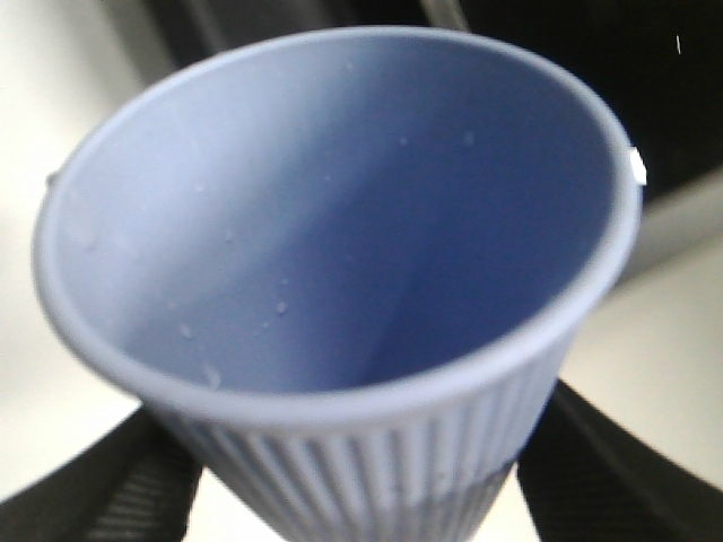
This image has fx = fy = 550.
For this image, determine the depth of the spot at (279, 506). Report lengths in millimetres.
79 millimeters
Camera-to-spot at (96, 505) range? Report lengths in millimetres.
69 millimeters
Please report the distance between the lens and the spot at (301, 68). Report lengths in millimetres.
103 millimeters
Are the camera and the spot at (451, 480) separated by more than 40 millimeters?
yes
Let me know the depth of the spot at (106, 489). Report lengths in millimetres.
73 millimeters
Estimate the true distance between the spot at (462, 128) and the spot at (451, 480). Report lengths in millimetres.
59 millimeters
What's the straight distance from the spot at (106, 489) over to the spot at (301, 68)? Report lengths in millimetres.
75 millimeters
